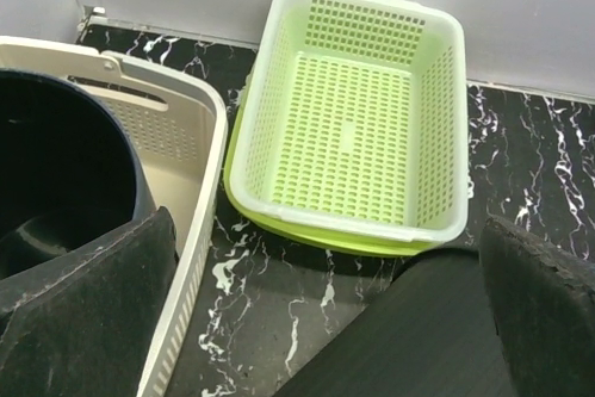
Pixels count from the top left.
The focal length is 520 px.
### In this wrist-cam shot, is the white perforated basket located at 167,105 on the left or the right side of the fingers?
left

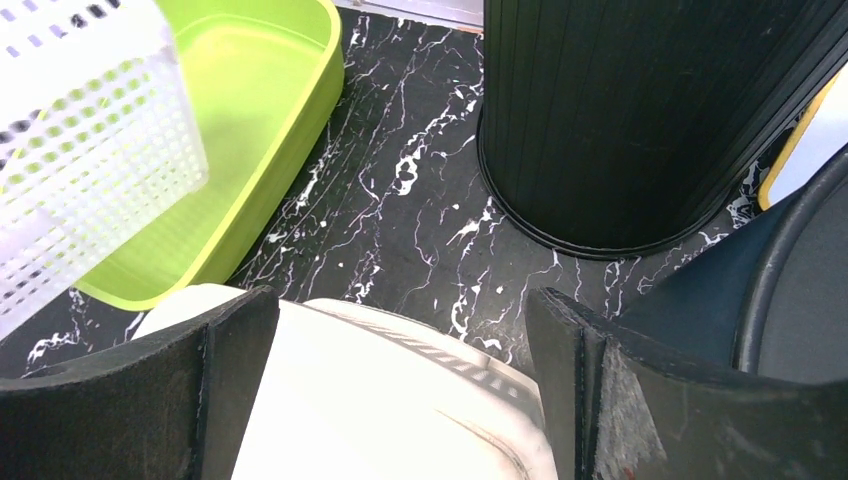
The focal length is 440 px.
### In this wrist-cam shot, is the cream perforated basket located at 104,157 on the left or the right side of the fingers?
left

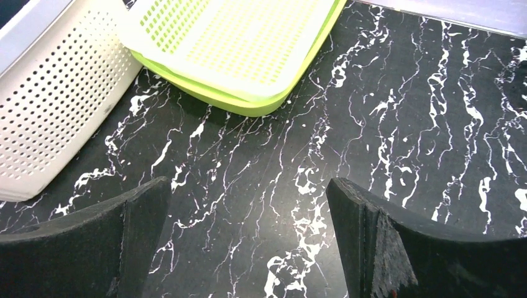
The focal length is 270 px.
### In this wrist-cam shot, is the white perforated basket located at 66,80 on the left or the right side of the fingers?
left

